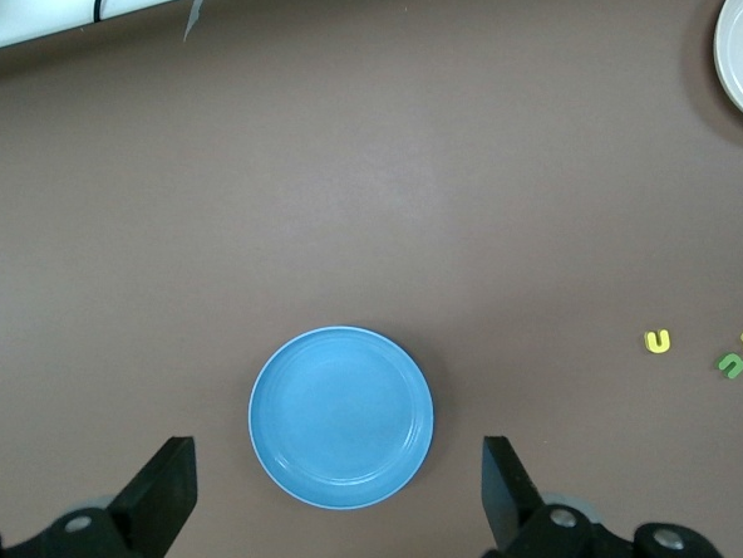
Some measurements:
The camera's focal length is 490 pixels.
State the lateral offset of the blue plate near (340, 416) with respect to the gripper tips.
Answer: left: 24 mm
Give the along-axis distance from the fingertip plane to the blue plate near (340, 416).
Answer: about 362 mm
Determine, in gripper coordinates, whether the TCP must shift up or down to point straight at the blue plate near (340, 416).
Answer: down
